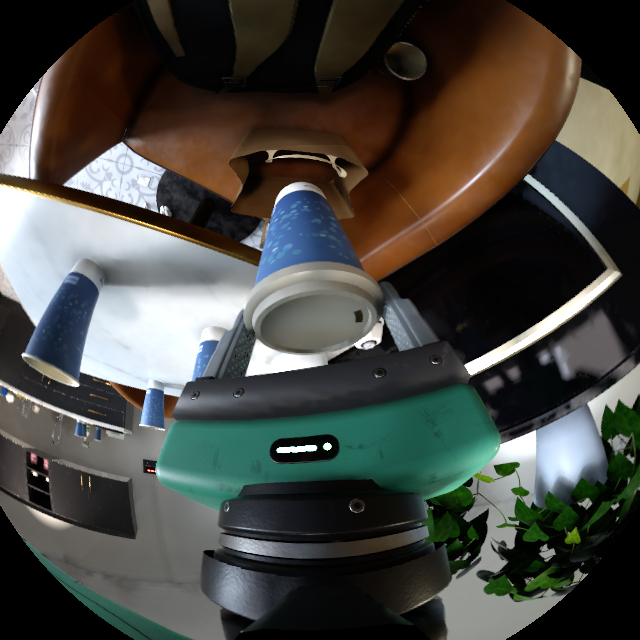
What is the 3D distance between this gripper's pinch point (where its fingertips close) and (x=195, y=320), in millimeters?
268

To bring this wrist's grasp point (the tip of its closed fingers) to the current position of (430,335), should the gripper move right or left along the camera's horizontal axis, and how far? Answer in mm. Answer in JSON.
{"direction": "right", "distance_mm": 56}

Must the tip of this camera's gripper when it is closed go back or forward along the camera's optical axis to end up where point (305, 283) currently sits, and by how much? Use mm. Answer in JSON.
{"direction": "back", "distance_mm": 54}

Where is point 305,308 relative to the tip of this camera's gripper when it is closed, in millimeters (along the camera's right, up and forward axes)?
(-5, -4, -38)

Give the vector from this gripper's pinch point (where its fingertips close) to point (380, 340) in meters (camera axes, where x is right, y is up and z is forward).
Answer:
(0.116, -0.048, 0.237)

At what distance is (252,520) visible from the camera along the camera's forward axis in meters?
0.03

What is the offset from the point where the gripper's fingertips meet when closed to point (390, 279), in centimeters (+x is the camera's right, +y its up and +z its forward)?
(15.6, 7.7, 29.6)

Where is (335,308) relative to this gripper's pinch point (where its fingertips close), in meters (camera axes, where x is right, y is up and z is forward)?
(0.013, -0.004, -0.034)

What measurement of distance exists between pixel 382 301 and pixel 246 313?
0.274 ft

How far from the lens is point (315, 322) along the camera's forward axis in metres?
0.14

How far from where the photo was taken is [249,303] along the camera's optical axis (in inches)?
4.78

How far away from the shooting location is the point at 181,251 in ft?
0.71

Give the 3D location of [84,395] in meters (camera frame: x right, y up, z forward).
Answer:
(-2.097, -0.672, 1.094)

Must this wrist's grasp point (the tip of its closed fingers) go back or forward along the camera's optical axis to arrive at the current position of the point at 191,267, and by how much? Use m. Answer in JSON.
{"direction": "forward", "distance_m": 0.077}

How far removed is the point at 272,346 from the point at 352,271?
0.08 meters

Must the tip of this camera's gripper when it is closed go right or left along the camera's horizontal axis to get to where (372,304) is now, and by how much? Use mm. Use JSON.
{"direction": "right", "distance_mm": 34}

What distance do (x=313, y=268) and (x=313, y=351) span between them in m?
0.08

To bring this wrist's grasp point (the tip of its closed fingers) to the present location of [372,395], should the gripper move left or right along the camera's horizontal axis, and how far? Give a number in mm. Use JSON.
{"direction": "right", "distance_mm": 20}

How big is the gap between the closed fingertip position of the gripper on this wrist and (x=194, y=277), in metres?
0.19

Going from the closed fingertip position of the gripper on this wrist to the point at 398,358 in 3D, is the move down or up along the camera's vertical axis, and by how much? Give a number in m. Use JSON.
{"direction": "down", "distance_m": 0.024}
